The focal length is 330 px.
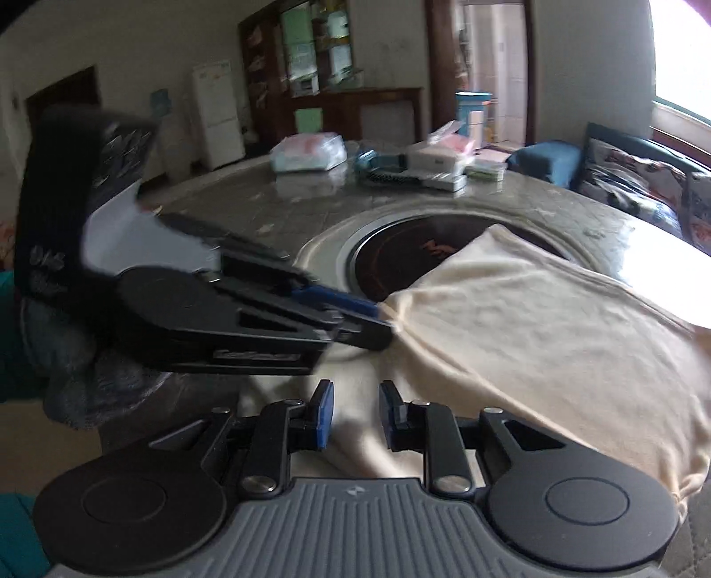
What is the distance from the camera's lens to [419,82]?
208.5 cm

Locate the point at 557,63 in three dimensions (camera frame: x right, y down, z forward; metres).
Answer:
(1.209, -1.468, 1.289)

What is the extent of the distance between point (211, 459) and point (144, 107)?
468.5cm

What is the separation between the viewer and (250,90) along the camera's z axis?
364.4 cm

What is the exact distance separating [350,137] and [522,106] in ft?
8.513

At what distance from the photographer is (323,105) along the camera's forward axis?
2.214 m

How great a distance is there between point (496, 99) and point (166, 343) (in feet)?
14.880

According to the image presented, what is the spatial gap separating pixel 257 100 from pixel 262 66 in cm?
50.9

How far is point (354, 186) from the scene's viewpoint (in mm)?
498

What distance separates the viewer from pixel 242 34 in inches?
121.82

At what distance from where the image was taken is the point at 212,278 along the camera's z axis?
126 millimetres

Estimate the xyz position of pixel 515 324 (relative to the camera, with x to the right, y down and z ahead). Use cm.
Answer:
(12.1, 1.3, 23.1)

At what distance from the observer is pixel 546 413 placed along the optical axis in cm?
16.4

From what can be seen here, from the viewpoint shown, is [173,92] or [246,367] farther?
[173,92]

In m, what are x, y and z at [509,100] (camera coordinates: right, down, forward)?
(1.997, -2.696, 3.332)

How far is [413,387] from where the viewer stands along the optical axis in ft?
0.605

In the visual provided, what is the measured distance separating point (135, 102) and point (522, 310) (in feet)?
15.299

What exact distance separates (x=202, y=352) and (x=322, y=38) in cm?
369.4

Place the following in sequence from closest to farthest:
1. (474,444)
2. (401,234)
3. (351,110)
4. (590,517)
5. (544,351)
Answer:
(590,517) → (474,444) → (544,351) → (401,234) → (351,110)

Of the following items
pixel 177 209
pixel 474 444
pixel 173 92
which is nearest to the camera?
pixel 474 444

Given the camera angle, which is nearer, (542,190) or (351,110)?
(542,190)

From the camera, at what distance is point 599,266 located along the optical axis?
28.4 centimetres

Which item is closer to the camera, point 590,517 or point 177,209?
point 590,517
